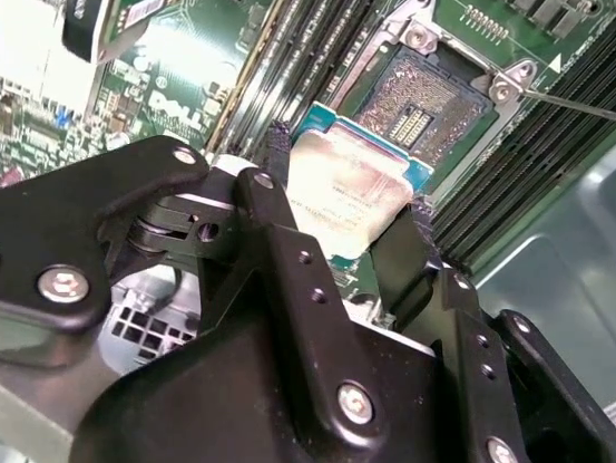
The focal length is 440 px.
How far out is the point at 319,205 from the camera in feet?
0.47

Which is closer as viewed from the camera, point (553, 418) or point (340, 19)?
point (553, 418)

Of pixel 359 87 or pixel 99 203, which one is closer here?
pixel 99 203

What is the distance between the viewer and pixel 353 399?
6.3 centimetres

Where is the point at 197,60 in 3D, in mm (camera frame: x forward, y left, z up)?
(196, 49, 76)

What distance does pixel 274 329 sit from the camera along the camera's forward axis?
0.07 m

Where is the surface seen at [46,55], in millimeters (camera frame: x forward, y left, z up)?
(188, 114, 77)

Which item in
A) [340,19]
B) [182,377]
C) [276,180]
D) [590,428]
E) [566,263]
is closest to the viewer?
[182,377]

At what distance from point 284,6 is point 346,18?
2.6cm

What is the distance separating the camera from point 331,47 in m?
0.19

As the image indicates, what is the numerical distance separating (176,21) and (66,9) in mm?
71

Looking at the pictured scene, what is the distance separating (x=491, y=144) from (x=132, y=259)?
0.18 m

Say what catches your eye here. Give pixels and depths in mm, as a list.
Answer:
- green circuit board (18, 23): 182 mm
- cpu (342, 199): 144 mm

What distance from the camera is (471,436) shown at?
0.07 meters

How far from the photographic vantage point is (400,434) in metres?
0.07

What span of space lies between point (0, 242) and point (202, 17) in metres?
0.15

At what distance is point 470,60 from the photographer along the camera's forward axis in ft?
0.61

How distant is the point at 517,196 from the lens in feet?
0.75
